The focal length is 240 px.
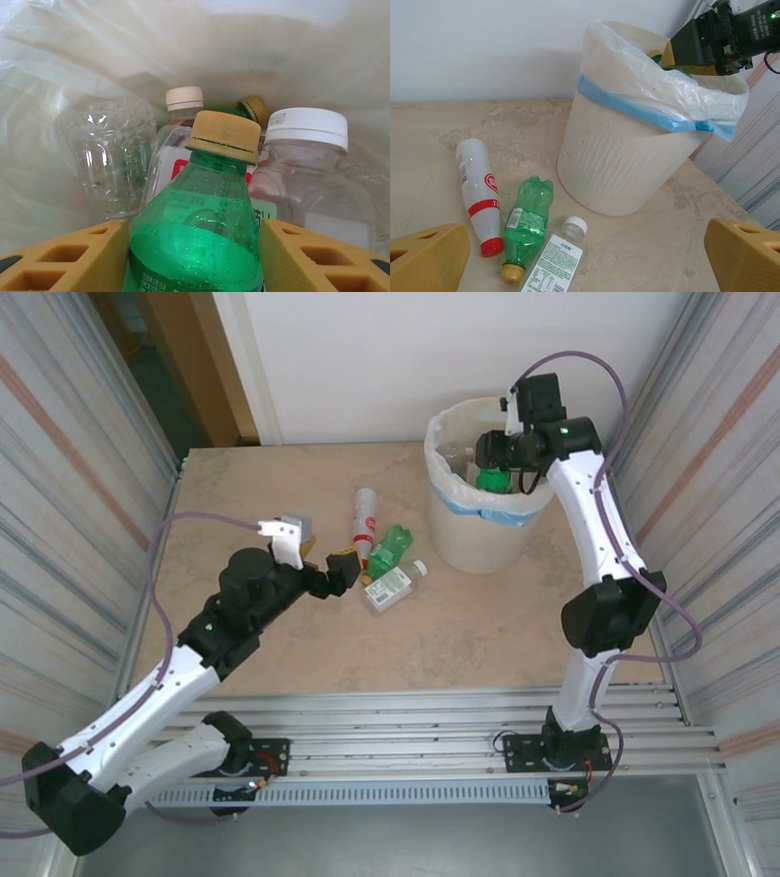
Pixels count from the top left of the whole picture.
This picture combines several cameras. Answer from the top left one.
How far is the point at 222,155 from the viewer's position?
94 millimetres

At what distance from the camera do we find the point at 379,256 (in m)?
0.065

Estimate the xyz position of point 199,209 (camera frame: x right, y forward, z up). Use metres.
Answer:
(0.002, 0.090, -0.024)

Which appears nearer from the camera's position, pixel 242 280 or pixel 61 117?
pixel 242 280

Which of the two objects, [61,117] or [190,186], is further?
[61,117]

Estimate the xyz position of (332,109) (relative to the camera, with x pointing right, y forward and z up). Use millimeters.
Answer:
(117, 199, 29)

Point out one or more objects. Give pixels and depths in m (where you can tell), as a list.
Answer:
- red label [179, 167]
- green bottle [201, 225]: 0.087 m

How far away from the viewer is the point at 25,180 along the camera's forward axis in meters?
0.149

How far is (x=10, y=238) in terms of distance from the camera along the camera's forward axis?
13.5 centimetres

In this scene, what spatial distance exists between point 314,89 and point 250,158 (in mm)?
136

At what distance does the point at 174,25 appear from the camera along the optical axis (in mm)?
161

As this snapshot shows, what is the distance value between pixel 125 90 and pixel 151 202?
0.375 ft

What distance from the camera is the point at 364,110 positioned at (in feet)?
0.569

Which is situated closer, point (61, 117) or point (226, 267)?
point (226, 267)

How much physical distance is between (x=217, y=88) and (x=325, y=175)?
0.485ft

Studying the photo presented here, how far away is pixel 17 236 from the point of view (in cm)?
13.9

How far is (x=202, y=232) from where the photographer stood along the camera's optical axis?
8.6 centimetres

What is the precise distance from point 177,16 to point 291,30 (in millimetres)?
78
